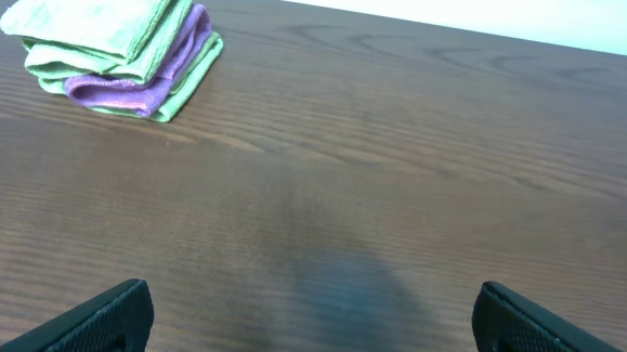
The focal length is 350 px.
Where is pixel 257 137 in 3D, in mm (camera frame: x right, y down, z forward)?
(-52, -36, 326)

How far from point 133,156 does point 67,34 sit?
10.5 centimetres

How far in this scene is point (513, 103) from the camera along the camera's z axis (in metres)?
0.429

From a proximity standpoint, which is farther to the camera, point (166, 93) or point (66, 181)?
point (166, 93)

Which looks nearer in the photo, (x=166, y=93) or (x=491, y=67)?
(x=166, y=93)

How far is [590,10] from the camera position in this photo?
54.6 cm

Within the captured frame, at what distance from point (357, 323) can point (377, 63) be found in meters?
0.334

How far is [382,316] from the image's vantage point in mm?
227

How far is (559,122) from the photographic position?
412 millimetres

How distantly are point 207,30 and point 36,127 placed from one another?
18.9 centimetres

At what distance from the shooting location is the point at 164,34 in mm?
305

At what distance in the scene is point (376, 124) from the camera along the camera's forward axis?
0.363 m

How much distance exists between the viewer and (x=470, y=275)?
0.843ft

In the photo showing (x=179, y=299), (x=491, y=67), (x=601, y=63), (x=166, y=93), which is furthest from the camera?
(x=601, y=63)

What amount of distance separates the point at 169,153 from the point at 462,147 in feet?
0.918

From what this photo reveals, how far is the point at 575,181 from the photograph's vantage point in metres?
0.344

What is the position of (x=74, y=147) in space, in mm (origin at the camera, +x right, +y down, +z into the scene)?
(-198, -23, 287)

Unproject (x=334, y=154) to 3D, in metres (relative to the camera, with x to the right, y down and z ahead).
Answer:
(0.019, -0.020, 0.324)

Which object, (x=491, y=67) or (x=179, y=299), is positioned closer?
(x=179, y=299)

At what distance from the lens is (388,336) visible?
219mm

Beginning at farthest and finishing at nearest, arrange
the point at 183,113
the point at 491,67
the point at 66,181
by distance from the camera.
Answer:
the point at 491,67 > the point at 183,113 > the point at 66,181

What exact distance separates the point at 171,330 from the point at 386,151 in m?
0.233

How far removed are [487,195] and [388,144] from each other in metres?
0.100
